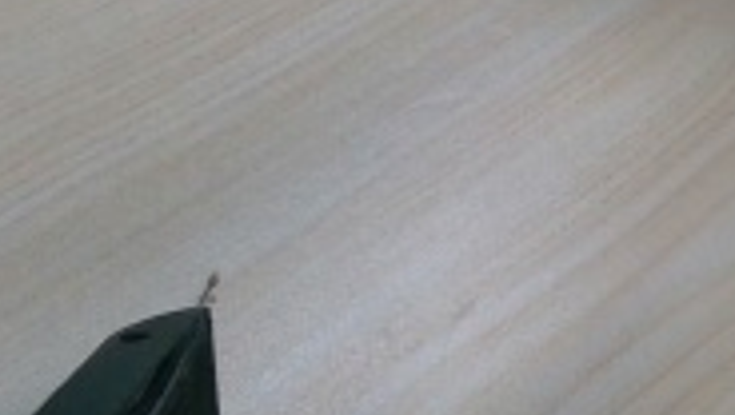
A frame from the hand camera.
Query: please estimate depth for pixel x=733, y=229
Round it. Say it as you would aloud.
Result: Six inches
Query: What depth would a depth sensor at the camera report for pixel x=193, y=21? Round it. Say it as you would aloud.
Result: Seven inches
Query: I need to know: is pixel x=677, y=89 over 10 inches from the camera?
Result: No
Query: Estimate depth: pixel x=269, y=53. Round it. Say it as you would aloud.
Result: Six inches
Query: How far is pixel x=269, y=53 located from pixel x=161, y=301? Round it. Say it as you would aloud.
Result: Two inches
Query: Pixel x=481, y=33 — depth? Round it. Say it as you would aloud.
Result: Seven inches
